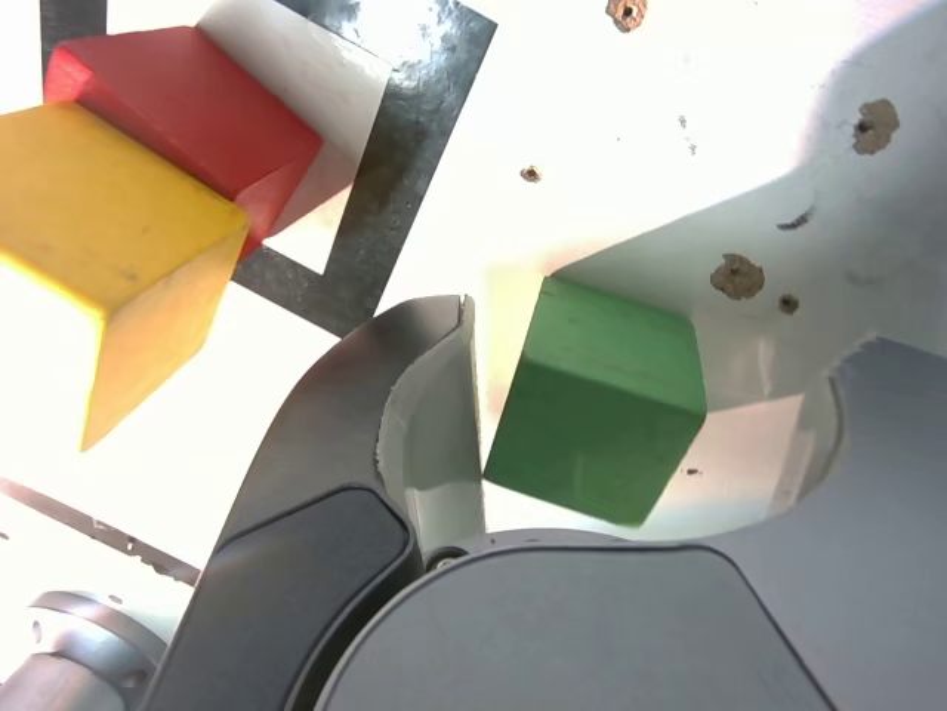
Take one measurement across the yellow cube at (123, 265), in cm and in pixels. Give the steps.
True span ≈ 5.3 cm
Opposite edges: (123, 135), (123, 416)
Apparent span = 416 - 135 = 281 px
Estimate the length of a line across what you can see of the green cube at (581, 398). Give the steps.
True span ≈ 3.8 cm
Opposite edges: (515, 378), (696, 434)
Apparent span = √((696 - 515)² + (434 - 378)²) = 189 px
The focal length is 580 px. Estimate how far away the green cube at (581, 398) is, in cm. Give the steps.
Depth = focal length × true span / apparent span = 580 × 3.8 / 189 = 11.7 cm
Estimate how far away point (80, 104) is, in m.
0.107
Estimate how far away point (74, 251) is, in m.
0.087
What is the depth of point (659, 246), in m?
0.139
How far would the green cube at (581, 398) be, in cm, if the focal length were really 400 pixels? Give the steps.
Depth = focal length × true span / apparent span = 400 × 3.8 / 189 = 8.0 cm
